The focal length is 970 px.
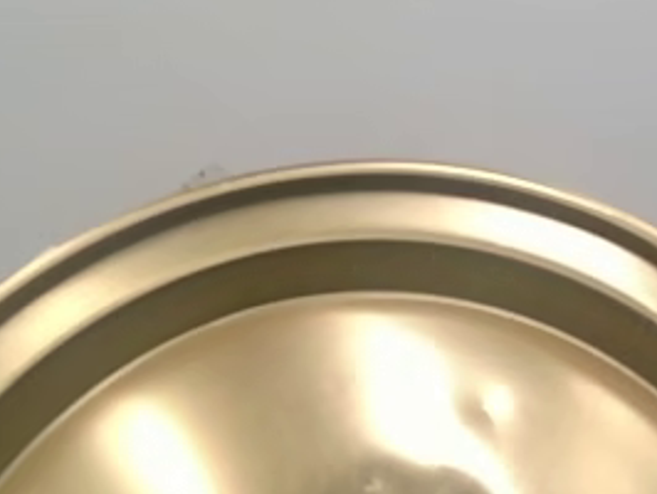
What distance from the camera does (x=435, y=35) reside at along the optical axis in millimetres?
374

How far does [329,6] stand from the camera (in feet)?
1.21

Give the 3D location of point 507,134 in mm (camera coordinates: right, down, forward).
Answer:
(71, -44, 377)

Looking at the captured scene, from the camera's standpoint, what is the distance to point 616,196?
1.239 ft

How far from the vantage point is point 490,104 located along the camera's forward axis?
37.7 cm

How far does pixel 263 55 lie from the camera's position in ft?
1.21

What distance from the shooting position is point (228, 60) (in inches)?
14.45

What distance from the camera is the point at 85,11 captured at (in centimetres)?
36.2

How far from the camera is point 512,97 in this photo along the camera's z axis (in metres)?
0.38

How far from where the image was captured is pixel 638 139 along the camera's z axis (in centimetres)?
38.3

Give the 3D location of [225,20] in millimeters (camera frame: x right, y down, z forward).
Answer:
(-36, -81, 367)

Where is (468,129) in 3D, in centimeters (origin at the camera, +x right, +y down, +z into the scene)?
(5.5, -4.5, 37.6)
